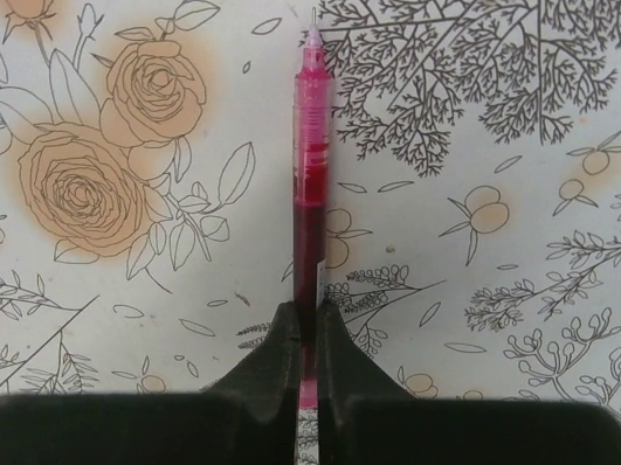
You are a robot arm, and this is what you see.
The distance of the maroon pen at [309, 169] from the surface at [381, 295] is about 5cm.
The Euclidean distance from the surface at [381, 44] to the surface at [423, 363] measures 10cm.
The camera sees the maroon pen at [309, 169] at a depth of 12cm.
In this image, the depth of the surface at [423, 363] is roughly 16cm.
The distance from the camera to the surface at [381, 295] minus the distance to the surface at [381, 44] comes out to 3cm.
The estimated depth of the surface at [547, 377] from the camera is 15cm.
